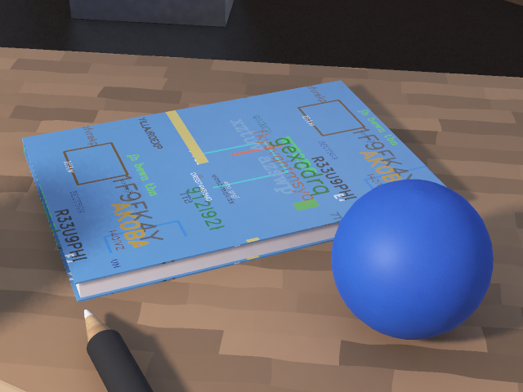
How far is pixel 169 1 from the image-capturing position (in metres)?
2.86

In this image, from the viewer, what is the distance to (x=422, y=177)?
20.29 inches

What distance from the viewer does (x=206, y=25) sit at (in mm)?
2897

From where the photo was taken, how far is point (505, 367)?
0.41 m

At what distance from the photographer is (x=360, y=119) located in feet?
1.86

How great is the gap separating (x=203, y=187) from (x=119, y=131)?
0.08m

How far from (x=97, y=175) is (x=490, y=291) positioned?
0.22m

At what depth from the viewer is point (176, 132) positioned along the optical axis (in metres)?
0.55

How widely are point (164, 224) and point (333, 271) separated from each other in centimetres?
10.4

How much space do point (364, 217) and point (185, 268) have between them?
0.11 m

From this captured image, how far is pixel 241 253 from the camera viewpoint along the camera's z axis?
46.9 centimetres

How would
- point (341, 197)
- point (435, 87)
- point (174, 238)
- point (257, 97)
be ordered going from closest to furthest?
point (174, 238)
point (341, 197)
point (257, 97)
point (435, 87)

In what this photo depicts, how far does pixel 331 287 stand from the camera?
0.46m

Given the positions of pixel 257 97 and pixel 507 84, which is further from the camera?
pixel 507 84

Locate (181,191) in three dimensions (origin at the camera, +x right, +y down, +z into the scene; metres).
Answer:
(-0.043, -0.002, 0.501)

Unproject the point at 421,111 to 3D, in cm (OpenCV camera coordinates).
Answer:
(10.3, -5.4, 60.1)

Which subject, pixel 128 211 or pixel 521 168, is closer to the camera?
pixel 128 211
